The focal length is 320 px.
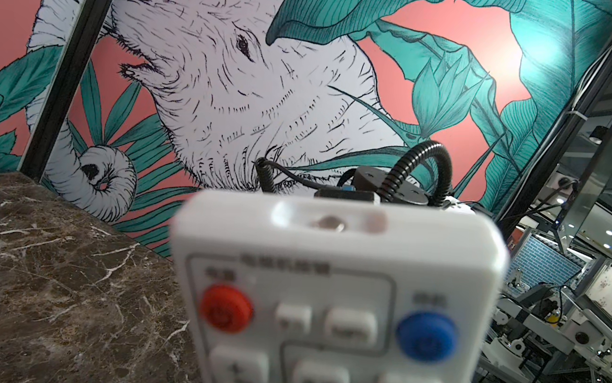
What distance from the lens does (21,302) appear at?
1.513 feet

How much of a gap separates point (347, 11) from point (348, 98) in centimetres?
17.0

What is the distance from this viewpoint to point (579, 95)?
0.664m

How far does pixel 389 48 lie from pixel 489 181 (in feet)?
1.206

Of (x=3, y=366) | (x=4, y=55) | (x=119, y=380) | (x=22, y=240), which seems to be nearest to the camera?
(x=3, y=366)

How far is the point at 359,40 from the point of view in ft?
2.303

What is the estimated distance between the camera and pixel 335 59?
2.339 feet

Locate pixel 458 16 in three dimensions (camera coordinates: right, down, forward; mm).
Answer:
(326, -346, 673)

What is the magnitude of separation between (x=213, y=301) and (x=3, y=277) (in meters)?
0.607

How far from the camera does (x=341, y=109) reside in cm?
72.6

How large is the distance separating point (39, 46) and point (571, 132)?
1135 millimetres

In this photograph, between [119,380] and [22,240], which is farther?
[22,240]

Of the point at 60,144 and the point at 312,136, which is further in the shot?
the point at 60,144

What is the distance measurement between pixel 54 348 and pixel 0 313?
0.083 meters

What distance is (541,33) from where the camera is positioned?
661 millimetres

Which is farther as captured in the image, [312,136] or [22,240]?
[312,136]

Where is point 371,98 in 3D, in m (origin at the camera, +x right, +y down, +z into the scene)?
(0.149, -0.194, 0.716)

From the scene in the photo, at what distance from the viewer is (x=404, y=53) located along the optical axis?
696mm

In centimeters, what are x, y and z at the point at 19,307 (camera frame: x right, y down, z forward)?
(-38.8, 14.9, 45.1)

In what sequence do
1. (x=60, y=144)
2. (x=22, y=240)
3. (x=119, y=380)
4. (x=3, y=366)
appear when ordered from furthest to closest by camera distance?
(x=60, y=144)
(x=22, y=240)
(x=119, y=380)
(x=3, y=366)

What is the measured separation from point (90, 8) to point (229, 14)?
0.302 m

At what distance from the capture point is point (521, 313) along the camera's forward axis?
689mm

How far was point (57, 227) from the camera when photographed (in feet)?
2.087
